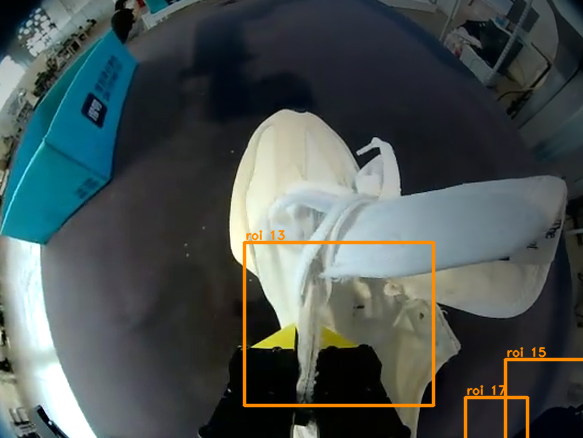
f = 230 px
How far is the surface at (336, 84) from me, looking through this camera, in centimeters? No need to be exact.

It's about 26 centimeters away.

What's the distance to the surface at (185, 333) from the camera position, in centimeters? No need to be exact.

Roughly 20 centimeters.

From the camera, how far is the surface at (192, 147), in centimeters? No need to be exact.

About 25 centimeters from the camera.

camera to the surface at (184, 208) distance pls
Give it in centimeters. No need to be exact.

Depth: 23 centimeters.

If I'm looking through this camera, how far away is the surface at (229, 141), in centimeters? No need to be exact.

Estimated at 25 centimeters.

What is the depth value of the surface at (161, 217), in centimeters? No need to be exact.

23 centimeters.

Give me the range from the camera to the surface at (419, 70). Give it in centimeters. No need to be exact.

Maybe 26 centimeters.

